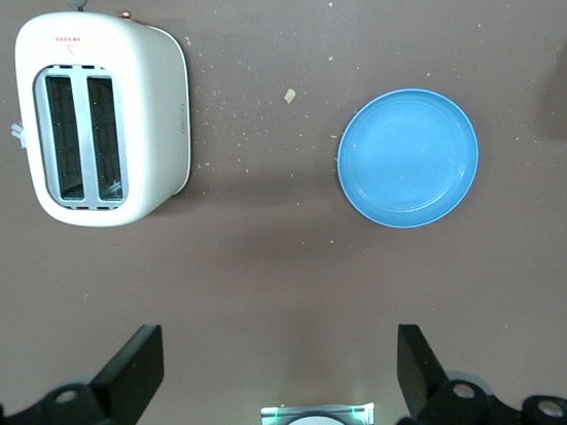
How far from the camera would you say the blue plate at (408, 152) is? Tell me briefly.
Maybe 0.572 m.

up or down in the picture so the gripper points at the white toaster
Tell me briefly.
Up, as the camera sees it.

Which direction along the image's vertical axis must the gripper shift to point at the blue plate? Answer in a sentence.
Camera frame says up.

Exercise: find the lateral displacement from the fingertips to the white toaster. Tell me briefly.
0.208 m left.

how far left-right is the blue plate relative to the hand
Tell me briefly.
0.154 m right.

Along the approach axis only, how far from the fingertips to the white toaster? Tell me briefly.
0.272 m more.

